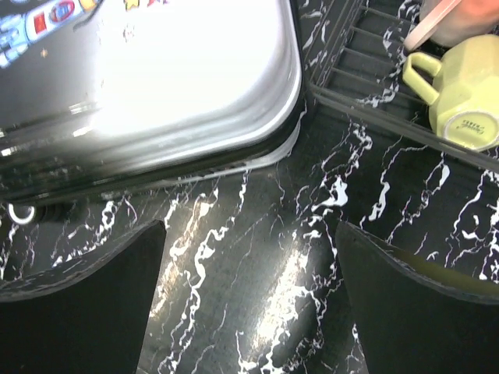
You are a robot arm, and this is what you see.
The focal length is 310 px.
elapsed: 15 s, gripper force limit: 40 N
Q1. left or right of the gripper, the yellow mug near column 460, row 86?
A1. right

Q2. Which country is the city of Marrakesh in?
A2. Morocco

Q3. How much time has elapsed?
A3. 15 seconds have elapsed.

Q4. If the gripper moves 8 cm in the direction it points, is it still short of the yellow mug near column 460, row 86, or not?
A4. Yes.

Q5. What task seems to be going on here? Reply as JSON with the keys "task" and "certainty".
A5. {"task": "possibly handling dishes at the drying rack", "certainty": "low"}

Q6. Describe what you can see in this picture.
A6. Two dark gripper fingers reach over a shiny black counter with white marbled veins, with a glossy, rounded-corner object at the upper left and a dark rack holding a yellow mug at the upper right.

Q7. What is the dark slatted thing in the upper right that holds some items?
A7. A dish rack

